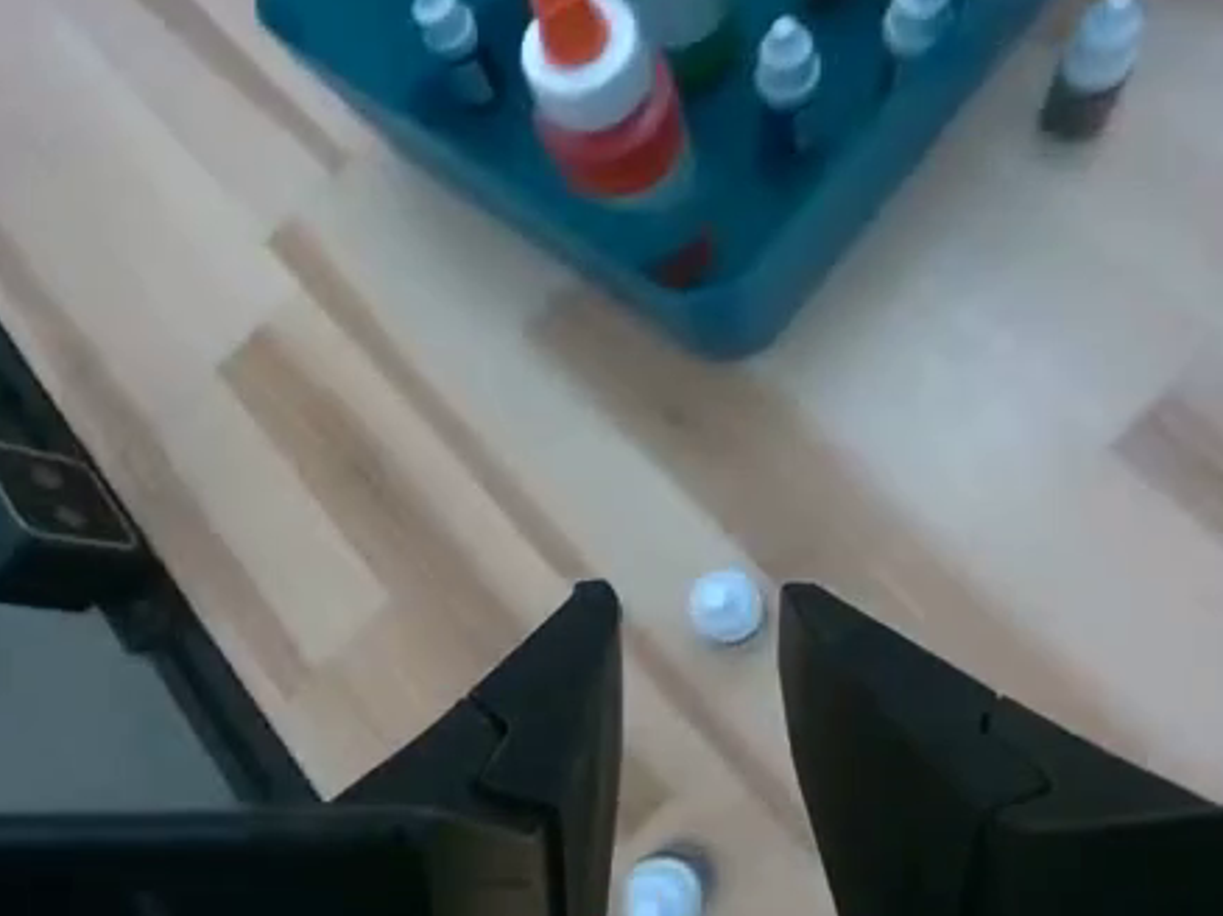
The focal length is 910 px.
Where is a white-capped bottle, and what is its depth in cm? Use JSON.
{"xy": [727, 610], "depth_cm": 21.3}
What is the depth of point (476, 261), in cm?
30.8
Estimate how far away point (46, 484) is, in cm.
28.5
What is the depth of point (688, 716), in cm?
25.3
